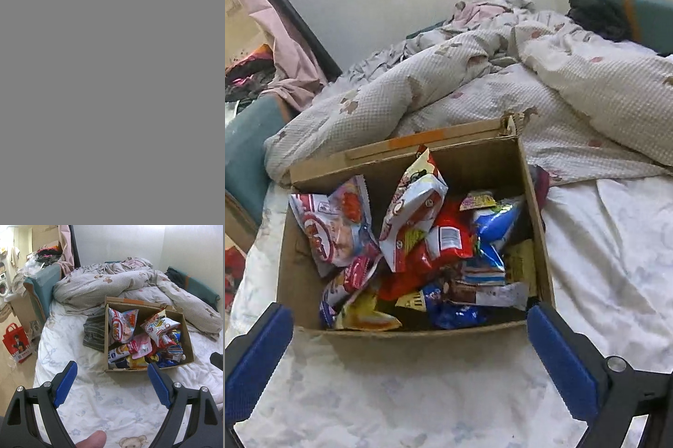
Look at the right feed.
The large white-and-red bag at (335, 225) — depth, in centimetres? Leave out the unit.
32.2
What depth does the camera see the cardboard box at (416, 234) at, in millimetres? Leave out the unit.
280
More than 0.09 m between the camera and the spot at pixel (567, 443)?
Yes.
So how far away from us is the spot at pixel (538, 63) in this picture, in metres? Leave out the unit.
0.510
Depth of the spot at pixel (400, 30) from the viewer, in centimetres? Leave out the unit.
131.1
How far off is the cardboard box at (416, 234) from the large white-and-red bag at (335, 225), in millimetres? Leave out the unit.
111
